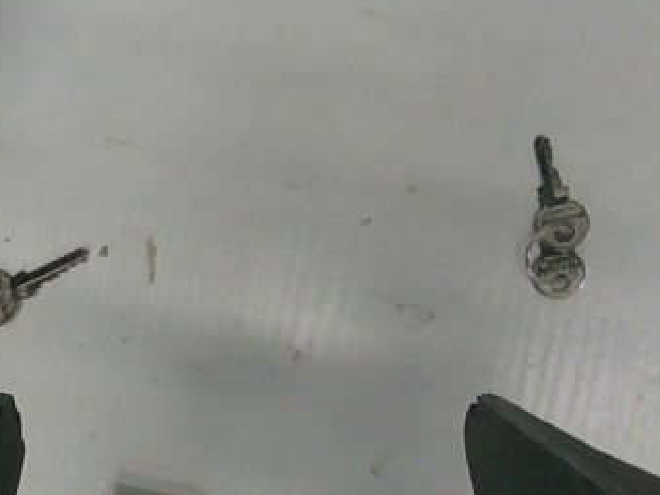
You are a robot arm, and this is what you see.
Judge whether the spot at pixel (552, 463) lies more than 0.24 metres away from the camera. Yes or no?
no
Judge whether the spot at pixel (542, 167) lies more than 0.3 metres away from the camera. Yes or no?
no
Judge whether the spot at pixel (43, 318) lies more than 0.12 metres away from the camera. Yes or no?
yes
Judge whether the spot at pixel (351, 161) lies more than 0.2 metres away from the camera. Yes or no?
yes
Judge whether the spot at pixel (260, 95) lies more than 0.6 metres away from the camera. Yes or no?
no
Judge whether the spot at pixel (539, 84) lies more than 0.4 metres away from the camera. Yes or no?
no
